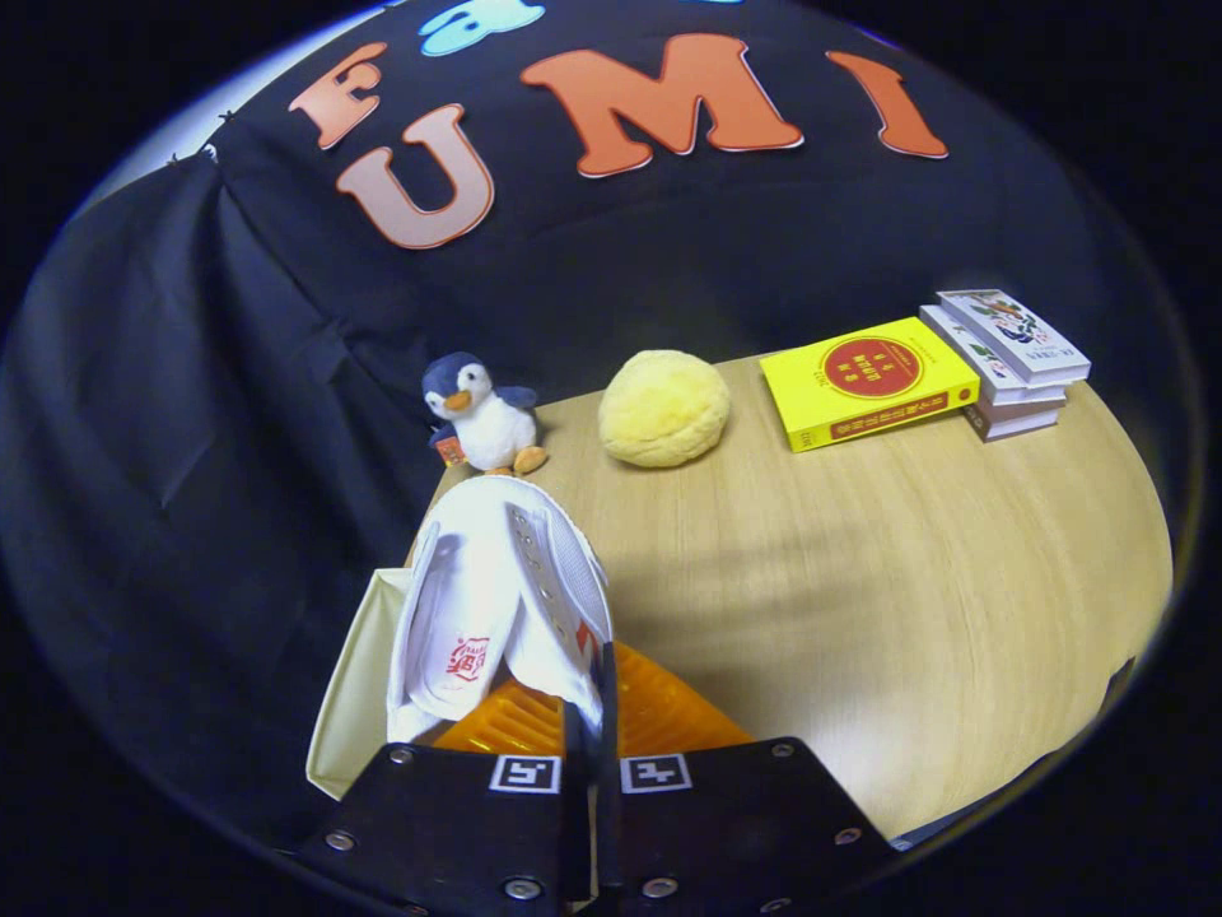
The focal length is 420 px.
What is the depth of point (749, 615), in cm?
33.6
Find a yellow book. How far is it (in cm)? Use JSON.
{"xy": [867, 380], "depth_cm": 40.9}
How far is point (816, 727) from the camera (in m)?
0.234
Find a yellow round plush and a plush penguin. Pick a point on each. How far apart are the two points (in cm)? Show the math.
Yellow round plush: pixel (665, 408), depth ≈ 44.0 cm
Plush penguin: pixel (485, 414), depth ≈ 55.4 cm
Gap across the image ≈ 22.4 cm
Depth gap = 55.4 - 44.0 = 11.4 cm
Distance = √(gap across the image² + depth gap²) = √(22.4² + 11.4²) = 25.1 cm
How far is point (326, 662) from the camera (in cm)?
66.2
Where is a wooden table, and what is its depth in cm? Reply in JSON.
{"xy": [906, 586], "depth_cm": 28.5}
